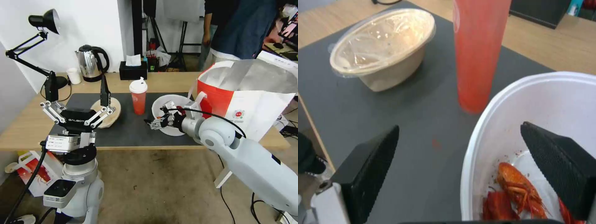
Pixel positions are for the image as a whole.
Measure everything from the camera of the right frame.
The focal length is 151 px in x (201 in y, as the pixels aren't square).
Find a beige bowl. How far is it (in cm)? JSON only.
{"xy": [382, 47], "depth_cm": 34.2}
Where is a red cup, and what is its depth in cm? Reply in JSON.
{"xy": [478, 53], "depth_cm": 19.9}
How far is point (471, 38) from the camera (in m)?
0.189
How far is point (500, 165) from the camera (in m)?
0.199
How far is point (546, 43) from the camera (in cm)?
40.4
